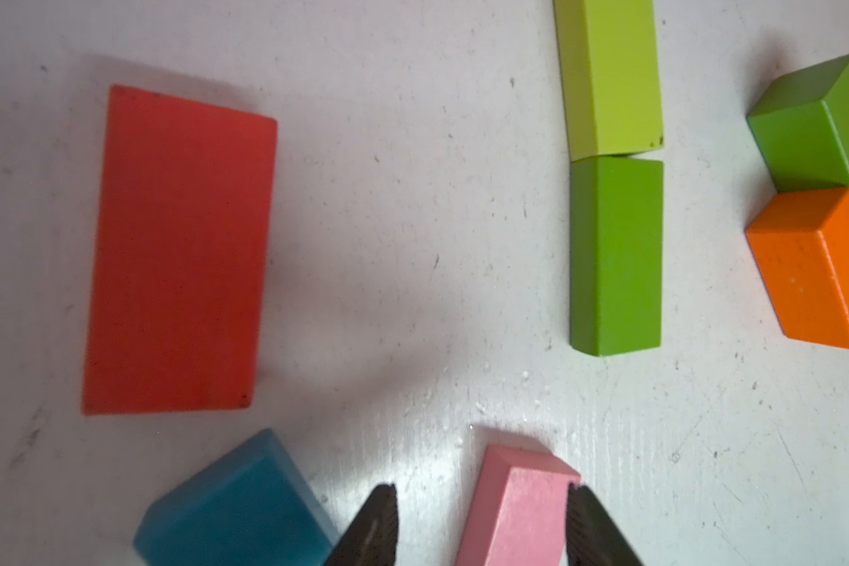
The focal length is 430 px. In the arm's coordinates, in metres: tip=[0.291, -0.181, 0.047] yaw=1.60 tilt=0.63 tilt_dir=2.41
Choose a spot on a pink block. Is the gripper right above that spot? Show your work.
Pink block: at (511, 547)
Where the gripper would land: (423, 446)
Offset right in the image: about 0.022 m
Offset up in the image: about -0.027 m
Image right, in the arm's axes = (cos(yaw), sin(yaw)) = (cos(1.60), sin(1.60)) = (-0.029, 1.000)
Image up, in the arm's axes = (-sin(yaw), cos(yaw)) = (-1.000, -0.029)
Move = offset right * image right + offset up * image up = 0.022 * (-0.029, 1.000) + (-0.027) * (-1.000, -0.029) = (0.026, 0.023) m
Target = tip + move = (0.291, -0.181) + (0.026, 0.023) = (0.317, -0.158) m
Distance to move = sqrt(0.026^2 + 0.023^2) = 0.035 m
Lined up (within 0.02 m)? 0.035 >= 0.02, so no
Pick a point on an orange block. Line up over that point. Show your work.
Orange block: at (807, 237)
Where the gripper would land: (423, 446)
Offset right in the image: about 0.148 m
Offset up in the image: about 0.060 m
Image right, in the arm's axes = (cos(yaw), sin(yaw)) = (cos(1.60), sin(1.60)) = (-0.029, 1.000)
Image up, in the arm's axes = (-sin(yaw), cos(yaw)) = (-1.000, -0.029)
Move = offset right * image right + offset up * image up = 0.148 * (-0.029, 1.000) + 0.060 * (-1.000, -0.029) = (-0.064, 0.146) m
Target = tip + move = (0.291, -0.181) + (-0.064, 0.146) = (0.227, -0.035) m
Distance to move = sqrt((-0.064)^2 + 0.146^2) = 0.159 m
Already lined up (within 0.02 m)? 0.159 >= 0.02, so no
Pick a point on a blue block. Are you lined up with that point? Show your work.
Blue block: at (237, 539)
Where the gripper would land: (423, 446)
Offset right in the image: about -0.048 m
Offset up in the image: about -0.007 m
Image right, in the arm's axes = (cos(yaw), sin(yaw)) = (cos(1.60), sin(1.60)) = (-0.029, 1.000)
Image up, in the arm's axes = (-sin(yaw), cos(yaw)) = (-1.000, -0.029)
Move = offset right * image right + offset up * image up = -0.048 * (-0.029, 1.000) + (-0.007) * (-1.000, -0.029) = (0.008, -0.048) m
Target = tip + move = (0.291, -0.181) + (0.008, -0.048) = (0.299, -0.229) m
Distance to move = sqrt(0.008^2 + (-0.048)^2) = 0.049 m
Lined up (within 0.02 m)? 0.049 >= 0.02, so no
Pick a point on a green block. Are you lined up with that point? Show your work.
Green block: at (815, 127)
Where the gripper would land: (423, 446)
Offset right in the image: about 0.151 m
Offset up in the image: about 0.101 m
Image right, in the arm's axes = (cos(yaw), sin(yaw)) = (cos(1.60), sin(1.60)) = (-0.029, 1.000)
Image up, in the arm's axes = (-sin(yaw), cos(yaw)) = (-1.000, -0.029)
Move = offset right * image right + offset up * image up = 0.151 * (-0.029, 1.000) + 0.101 * (-1.000, -0.029) = (-0.105, 0.148) m
Target = tip + move = (0.291, -0.181) + (-0.105, 0.148) = (0.186, -0.033) m
Distance to move = sqrt((-0.105)^2 + 0.148^2) = 0.181 m
Lined up (within 0.02 m)? 0.181 >= 0.02, so no
